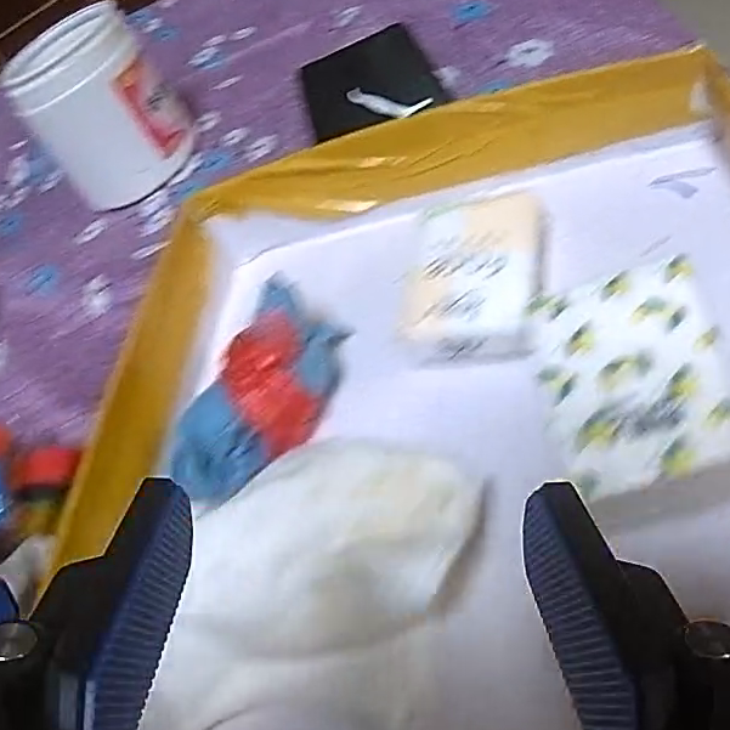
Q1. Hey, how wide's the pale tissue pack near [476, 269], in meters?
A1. 0.046

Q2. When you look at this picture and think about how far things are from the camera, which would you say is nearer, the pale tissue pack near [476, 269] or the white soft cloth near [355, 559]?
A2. white soft cloth

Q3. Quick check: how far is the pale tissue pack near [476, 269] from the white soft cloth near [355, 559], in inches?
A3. 4.2

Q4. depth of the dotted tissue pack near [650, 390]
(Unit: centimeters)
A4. 18.6

